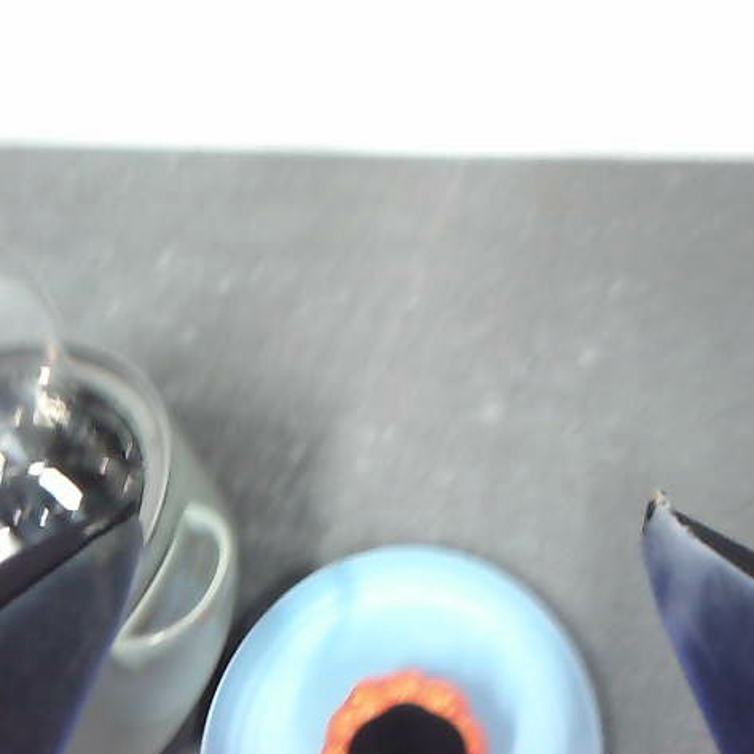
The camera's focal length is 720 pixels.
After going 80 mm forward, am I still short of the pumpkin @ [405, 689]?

yes

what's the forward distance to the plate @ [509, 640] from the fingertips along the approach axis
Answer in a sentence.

Measured along the approach axis, the fingertips are short of the plate @ [509, 640] by 206 mm.

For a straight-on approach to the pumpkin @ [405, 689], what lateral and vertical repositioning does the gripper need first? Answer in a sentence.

You point straight at the pumpkin @ [405, 689] after moving 5 mm to the right and 188 mm down.

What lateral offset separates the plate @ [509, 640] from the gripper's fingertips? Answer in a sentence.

Seen from the wrist camera, the plate @ [509, 640] is offset from the fingertips by 64 mm to the right.

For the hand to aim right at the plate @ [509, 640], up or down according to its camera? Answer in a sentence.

The gripper, to aim squarely at the plate @ [509, 640], must move in the image down.

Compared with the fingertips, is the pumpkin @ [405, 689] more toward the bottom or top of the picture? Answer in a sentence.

The pumpkin @ [405, 689] is closer to the bottom edge than the fingertips.

